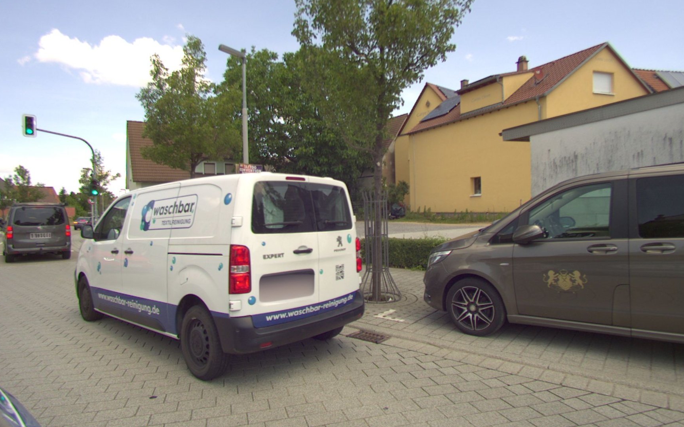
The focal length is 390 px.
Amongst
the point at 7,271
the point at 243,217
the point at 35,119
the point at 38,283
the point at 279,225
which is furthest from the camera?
the point at 35,119

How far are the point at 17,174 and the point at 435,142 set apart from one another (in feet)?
169

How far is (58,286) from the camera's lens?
871cm

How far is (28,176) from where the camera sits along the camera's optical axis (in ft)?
159

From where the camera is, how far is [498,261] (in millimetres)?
4609

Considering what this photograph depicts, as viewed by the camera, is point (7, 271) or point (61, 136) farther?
point (61, 136)

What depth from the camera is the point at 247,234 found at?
317cm

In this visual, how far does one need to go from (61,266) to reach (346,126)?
436 inches

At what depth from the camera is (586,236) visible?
13.6ft

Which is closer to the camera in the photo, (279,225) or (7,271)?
(279,225)

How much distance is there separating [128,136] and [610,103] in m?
38.1

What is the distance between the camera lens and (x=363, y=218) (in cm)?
341

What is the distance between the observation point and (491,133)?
2468 centimetres

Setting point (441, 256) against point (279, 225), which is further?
point (441, 256)

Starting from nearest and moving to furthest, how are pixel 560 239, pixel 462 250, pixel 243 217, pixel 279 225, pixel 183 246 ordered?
pixel 279 225, pixel 243 217, pixel 183 246, pixel 560 239, pixel 462 250

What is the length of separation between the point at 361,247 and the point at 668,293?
9.34ft

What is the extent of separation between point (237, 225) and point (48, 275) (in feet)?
32.7

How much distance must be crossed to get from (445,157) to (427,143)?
2.31 meters

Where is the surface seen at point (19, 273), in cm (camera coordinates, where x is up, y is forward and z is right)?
(-166, 1091, -918)

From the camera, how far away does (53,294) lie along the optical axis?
7730 mm

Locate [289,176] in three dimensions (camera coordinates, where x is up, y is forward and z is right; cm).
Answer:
(28, 305, -41)

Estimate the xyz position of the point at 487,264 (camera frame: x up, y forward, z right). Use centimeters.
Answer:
(-58, 468, 169)

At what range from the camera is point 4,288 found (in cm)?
854
